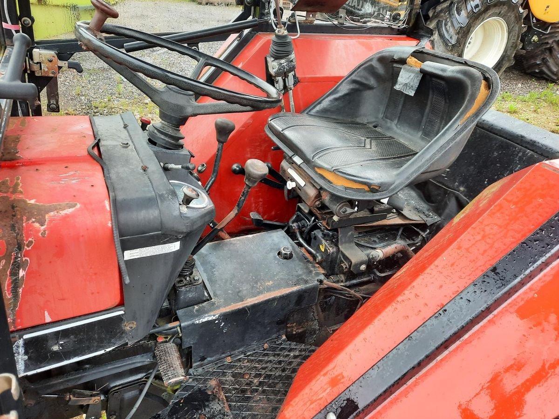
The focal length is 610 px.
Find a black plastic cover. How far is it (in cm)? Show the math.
Pixel: (147, 219)
Edge pixels: (130, 112), (148, 330)
Size in the image = √((148 - 130)² + (330 - 112)²) = 219 px
Actual size ≈ 44.2 cm
Distance from the camera = focal length × actual size / size in the image = 610 × 44.2 / 219 = 123.1 cm
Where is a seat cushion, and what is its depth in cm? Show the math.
Pixel: (342, 149)
Edge pixels: (268, 125), (400, 167)
Size in the image = √((400 - 268)² + (167 - 125)²) = 139 px
Actual size ≈ 37.2 cm
Distance from the camera = focal length × actual size / size in the image = 610 × 37.2 / 139 = 163.3 cm
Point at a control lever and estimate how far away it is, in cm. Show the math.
Pixel: (250, 182)
Edge pixels: (193, 254), (262, 163)
Size in the image = √((262 - 193)² + (254 - 163)²) = 114 px
Actual size ≈ 26.7 cm
Distance from the camera = focal length × actual size / size in the image = 610 × 26.7 / 114 = 142.9 cm
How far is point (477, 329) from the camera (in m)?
1.126
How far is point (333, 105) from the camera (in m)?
1.868
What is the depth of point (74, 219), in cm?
114.0
